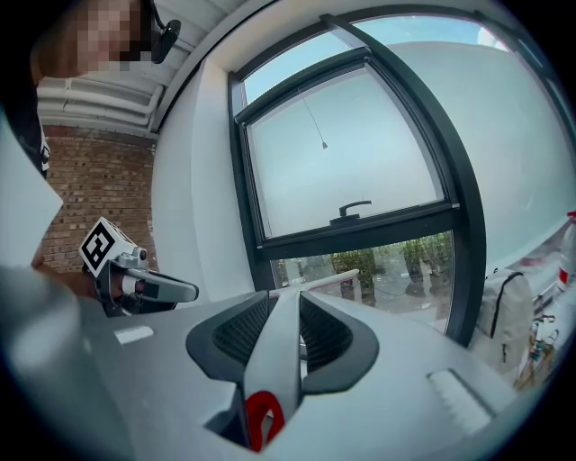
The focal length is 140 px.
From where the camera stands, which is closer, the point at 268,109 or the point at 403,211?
the point at 403,211

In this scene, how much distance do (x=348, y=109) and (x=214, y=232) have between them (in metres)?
0.83

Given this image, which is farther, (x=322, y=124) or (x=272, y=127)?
(x=272, y=127)

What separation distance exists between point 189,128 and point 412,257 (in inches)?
46.69

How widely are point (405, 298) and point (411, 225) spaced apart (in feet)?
1.11

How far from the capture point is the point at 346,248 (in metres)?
0.48

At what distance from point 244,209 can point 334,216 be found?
1.427 ft

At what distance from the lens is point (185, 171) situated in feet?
1.66

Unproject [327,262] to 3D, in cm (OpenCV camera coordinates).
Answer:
(18.3, 17.0, 60.0)

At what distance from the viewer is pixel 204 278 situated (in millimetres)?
454

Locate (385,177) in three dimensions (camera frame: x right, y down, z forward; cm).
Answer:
(38.6, -18.8, 45.1)

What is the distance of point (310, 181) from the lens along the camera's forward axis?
1.986 feet

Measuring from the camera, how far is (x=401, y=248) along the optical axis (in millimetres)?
449

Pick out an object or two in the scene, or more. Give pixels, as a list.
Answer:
- blade (329, 280)
- handle (274, 359)

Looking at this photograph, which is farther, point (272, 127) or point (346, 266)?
point (272, 127)

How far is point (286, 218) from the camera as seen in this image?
2.218 feet

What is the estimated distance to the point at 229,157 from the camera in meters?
0.69

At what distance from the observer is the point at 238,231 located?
656 millimetres
